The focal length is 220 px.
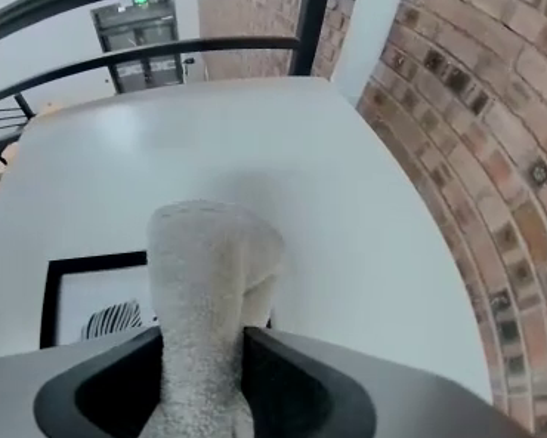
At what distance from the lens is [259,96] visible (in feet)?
1.14

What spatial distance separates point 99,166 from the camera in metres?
0.21

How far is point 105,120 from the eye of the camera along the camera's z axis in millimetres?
258

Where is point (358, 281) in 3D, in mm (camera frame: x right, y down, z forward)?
(83, 59, 214)

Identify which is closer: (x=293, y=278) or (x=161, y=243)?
(x=161, y=243)

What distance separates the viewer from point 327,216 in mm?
245

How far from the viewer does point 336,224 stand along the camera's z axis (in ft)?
0.80

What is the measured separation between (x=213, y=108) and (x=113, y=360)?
0.34 meters

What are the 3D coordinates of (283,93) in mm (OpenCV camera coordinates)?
(24, -214, 364)

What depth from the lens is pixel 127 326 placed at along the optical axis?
0.486 feet

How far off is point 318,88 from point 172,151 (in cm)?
31.0

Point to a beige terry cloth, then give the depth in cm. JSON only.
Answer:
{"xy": [204, 293], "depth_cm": 8.9}

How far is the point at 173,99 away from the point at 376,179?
320mm

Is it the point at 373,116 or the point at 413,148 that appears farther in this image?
the point at 373,116

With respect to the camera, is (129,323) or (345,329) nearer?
(129,323)

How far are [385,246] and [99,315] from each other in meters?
0.29

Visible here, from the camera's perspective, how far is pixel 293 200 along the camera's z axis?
0.24 metres

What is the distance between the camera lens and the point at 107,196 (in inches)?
7.75
